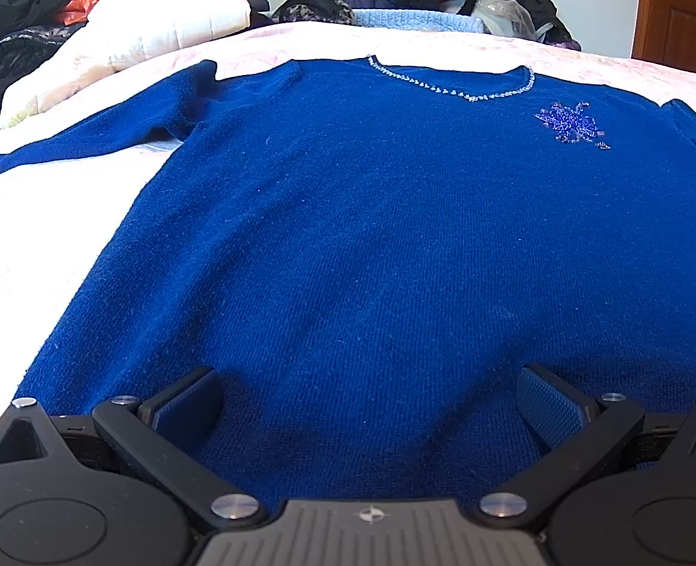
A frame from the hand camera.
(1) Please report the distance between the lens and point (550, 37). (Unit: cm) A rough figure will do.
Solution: 159 cm.
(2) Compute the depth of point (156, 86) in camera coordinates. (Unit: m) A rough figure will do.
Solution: 0.33 m.
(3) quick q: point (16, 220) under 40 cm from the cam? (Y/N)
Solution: Y.
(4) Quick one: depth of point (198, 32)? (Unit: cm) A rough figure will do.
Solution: 65 cm.
